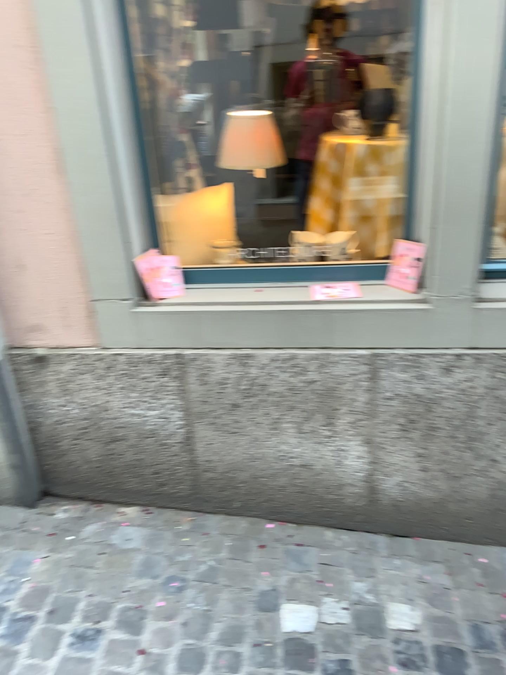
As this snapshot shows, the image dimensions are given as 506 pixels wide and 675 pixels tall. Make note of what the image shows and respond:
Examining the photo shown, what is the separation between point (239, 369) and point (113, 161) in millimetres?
756

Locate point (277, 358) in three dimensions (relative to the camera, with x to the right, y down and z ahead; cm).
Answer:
(8, 9, 181)

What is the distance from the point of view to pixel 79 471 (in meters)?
2.11

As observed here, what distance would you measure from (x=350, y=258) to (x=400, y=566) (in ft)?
3.61

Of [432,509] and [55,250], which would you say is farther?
[432,509]

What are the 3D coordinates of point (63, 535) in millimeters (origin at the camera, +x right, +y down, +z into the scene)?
(-669, 727, 1979)

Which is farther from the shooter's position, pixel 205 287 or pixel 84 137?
pixel 205 287

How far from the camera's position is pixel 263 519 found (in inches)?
81.1

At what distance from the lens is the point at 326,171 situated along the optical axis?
2125 mm

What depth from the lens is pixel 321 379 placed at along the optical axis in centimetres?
182

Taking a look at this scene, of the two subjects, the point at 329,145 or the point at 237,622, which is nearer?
the point at 237,622

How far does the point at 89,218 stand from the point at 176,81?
625 millimetres

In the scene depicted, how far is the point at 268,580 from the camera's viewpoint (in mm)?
1825

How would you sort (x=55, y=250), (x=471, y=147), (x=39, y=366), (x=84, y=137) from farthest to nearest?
(x=39, y=366) → (x=55, y=250) → (x=84, y=137) → (x=471, y=147)

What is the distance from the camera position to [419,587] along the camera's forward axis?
180cm

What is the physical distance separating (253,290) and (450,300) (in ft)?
2.03

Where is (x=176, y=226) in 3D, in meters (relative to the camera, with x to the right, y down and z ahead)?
(-0.26, -0.36, 1.95)

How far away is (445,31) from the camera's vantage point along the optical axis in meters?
1.41

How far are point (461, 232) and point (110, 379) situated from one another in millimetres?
1219

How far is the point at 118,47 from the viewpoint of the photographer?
160cm

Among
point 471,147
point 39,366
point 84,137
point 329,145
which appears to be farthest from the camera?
point 329,145

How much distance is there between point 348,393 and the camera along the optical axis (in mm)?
1819

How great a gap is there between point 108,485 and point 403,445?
3.60 feet
